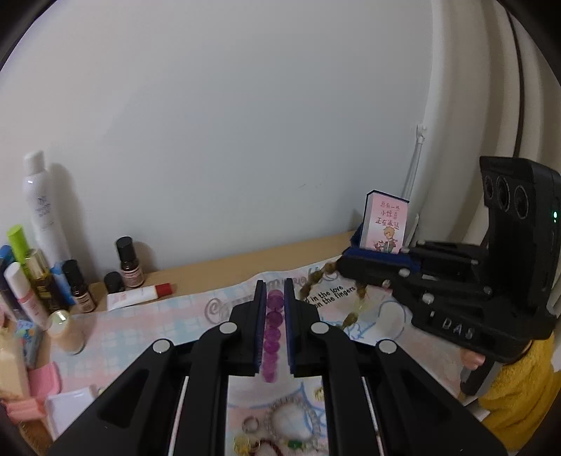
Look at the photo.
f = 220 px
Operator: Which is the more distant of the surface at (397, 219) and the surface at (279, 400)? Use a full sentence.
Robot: Of the pair the surface at (397, 219) and the surface at (279, 400), the one farther out is the surface at (397, 219).
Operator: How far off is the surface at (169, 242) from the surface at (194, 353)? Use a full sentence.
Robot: The distance of the surface at (194, 353) from the surface at (169, 242) is about 32.4 cm.
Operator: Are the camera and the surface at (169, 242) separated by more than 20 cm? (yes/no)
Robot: yes
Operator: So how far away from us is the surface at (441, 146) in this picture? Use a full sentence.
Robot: The surface at (441, 146) has a depth from the camera of 51.8 cm.
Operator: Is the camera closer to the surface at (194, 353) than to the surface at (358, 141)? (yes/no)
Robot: yes
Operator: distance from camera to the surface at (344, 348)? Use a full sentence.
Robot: In camera coordinates, the surface at (344, 348) has a depth of 6.6 cm.
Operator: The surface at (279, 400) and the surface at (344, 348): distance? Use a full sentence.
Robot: In the real scene, the surface at (279, 400) and the surface at (344, 348) are separated by 19.5 cm, point to point.
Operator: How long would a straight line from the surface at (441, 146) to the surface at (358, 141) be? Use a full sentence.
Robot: The surface at (441, 146) and the surface at (358, 141) sit about 35.8 cm from each other.
